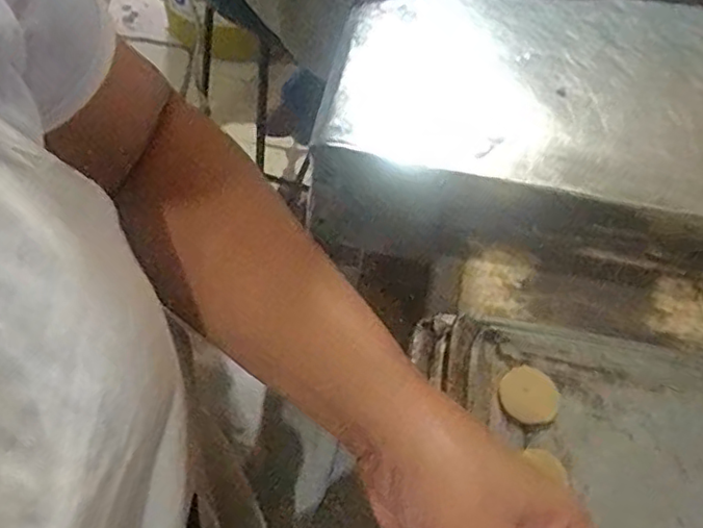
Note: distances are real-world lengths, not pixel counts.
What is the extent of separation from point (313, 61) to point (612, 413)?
510mm

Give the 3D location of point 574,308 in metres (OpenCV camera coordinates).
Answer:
(0.138, 0.028, 0.413)

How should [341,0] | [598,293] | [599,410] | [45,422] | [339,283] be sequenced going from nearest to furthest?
[45,422]
[339,283]
[599,410]
[598,293]
[341,0]

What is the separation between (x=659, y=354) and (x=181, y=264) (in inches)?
10.25

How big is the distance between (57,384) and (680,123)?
427 millimetres

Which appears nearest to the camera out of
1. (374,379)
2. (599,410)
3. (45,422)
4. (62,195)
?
(45,422)

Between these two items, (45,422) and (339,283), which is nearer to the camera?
(45,422)

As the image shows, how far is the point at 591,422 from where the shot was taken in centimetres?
34.1

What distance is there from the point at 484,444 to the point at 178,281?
0.162 meters

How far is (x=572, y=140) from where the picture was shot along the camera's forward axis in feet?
1.462

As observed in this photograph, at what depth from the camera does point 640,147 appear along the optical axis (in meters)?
0.442

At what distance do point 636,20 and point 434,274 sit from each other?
29.0 centimetres

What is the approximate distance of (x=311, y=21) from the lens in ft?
2.327

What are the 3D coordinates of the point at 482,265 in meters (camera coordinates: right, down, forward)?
(0.083, 0.001, 0.424)

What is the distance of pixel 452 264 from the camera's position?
421mm

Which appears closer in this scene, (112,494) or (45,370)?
(45,370)

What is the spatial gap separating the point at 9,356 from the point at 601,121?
1.310 ft

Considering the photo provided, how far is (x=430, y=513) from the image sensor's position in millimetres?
235

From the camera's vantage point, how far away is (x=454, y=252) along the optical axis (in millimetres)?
428

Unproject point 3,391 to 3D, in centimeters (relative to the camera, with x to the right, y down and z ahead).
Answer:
(-10.3, 3.8, 19.1)

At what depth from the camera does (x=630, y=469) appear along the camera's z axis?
33.0cm

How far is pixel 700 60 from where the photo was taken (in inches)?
19.84
